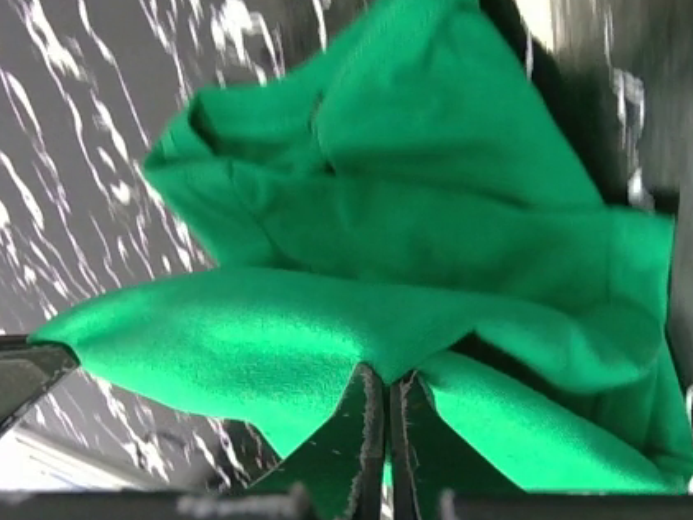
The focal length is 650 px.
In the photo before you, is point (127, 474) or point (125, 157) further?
point (127, 474)

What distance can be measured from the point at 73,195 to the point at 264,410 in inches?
10.50

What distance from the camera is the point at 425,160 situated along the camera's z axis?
24.3cm

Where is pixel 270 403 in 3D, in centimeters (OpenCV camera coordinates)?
(-2.3, 4.5, 20.0)

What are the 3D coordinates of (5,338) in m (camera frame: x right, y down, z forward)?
(-0.145, 0.034, 0.283)

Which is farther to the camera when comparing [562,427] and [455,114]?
[455,114]

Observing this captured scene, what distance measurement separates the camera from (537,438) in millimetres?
198

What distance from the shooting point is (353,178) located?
26.8 cm

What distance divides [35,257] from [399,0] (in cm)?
38.2

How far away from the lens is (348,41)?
23.7cm

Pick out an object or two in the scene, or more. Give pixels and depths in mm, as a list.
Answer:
- cloth [405, 269]: 268 mm

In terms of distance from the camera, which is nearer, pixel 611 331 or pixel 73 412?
pixel 611 331

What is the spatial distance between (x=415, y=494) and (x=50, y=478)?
87.8 centimetres

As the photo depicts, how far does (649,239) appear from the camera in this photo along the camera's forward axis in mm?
210

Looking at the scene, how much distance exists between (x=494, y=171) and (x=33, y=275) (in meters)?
0.411

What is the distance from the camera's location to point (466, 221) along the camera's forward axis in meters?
0.241

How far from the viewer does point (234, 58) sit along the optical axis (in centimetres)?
27.8

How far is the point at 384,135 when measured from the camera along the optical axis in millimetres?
245
